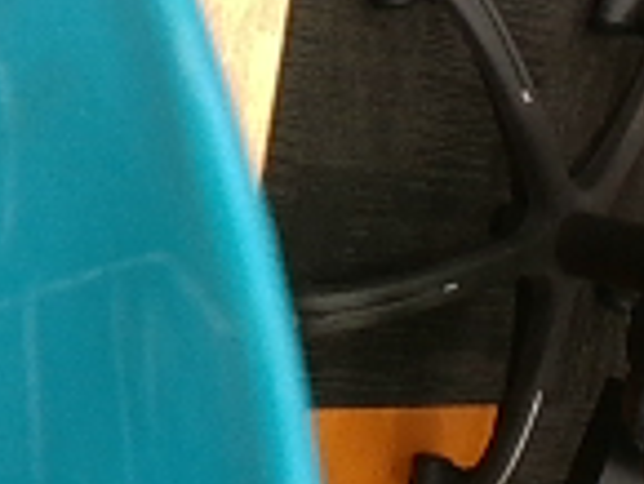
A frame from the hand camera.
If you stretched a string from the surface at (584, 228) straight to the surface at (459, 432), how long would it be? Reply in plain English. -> Straight line: 0.33 meters.
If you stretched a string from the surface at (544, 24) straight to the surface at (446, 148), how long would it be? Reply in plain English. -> Straight line: 0.19 meters.
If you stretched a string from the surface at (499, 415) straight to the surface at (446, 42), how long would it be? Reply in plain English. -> Straight line: 0.41 meters.
